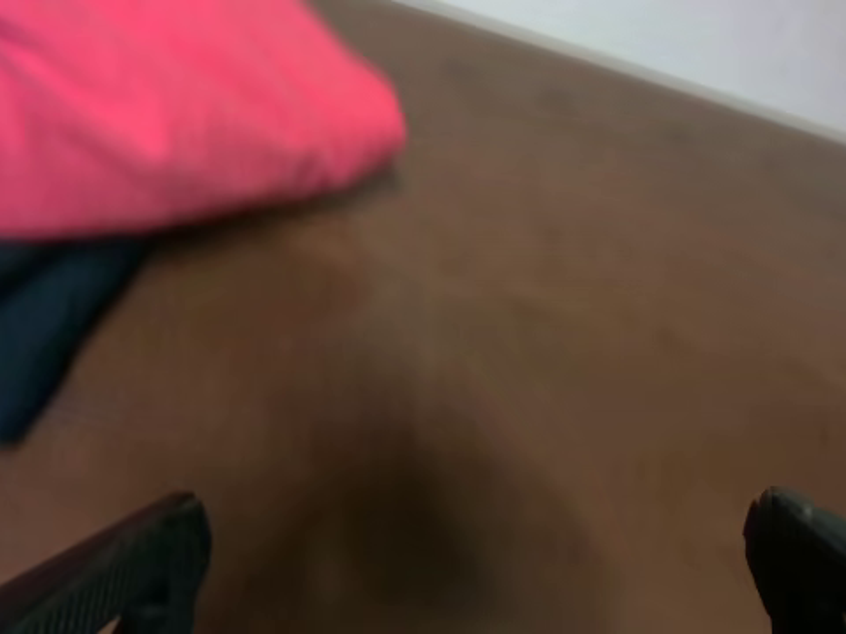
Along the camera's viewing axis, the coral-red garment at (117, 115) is 203 mm out.
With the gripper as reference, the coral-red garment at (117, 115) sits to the left.
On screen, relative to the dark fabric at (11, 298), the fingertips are lower.
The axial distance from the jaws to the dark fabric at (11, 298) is 115 mm.
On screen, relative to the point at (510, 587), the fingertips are higher.
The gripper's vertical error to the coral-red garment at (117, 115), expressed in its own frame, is 48 mm up.
